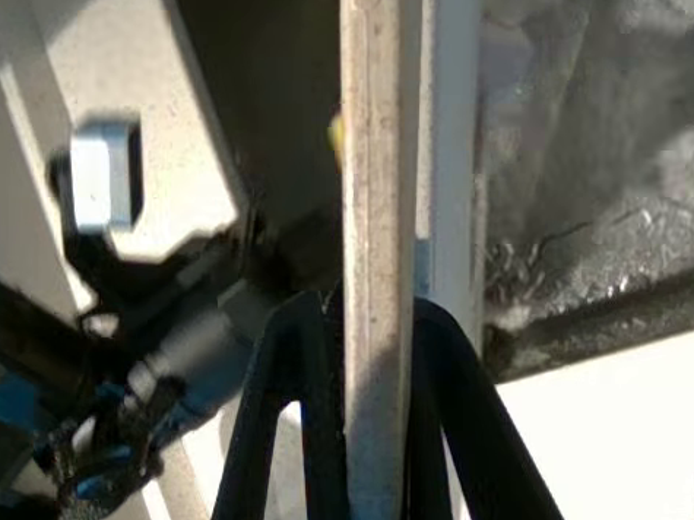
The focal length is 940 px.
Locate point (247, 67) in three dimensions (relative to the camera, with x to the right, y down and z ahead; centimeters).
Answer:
(-9.4, -17.5, 87.9)

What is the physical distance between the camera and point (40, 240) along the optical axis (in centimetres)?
91.3

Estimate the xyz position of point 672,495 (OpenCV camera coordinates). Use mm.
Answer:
(172, 126, 504)

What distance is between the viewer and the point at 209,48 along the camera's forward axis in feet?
2.816

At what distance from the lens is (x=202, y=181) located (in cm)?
82.2

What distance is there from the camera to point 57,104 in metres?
0.960

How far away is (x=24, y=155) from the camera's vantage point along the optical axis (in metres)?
0.940

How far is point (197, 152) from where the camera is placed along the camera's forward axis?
2.709 feet

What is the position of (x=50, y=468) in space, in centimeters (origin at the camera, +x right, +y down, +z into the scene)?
(-13.2, 9.2, 39.9)

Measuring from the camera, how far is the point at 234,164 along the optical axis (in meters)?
0.814

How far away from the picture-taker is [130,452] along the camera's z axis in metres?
0.408

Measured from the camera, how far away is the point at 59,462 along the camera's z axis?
0.395m
